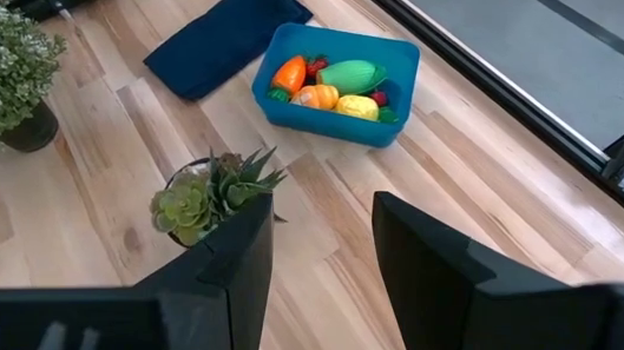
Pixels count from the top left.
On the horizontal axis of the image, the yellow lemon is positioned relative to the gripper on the right.
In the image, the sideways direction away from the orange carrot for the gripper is right.
